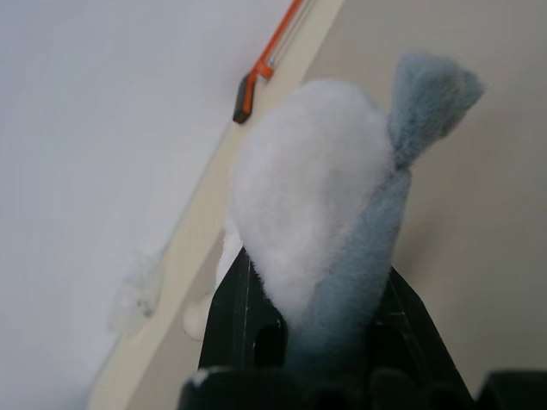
Check whether the distance from the camera to the surface at (361, 219) exceeds 90 mm. True or false?

false

Check whether the distance from the camera to the surface at (382, 167) exceeds 100 mm. True or false?

false

Check whether the distance from the camera to the fluffy greyish-white pouch seen at (317, 188) exceeds 100 mm. True or false?

false

Check whether the distance from the camera to the surface at (352, 226) exceeds 40 mm. True or false?

true

Check whether the distance from the camera to the surface at (332, 192) exceeds 40 mm. True or false?

true

Check whether the distance from the camera to the surface at (146, 261) exceeds 950 mm. True or false?

false

the camera and the surface at (160, 275) more than 1200 mm apart? True or false?

false

Does the surface at (256, 232) sit beyond the 30 mm mark from the camera? True or false?

true

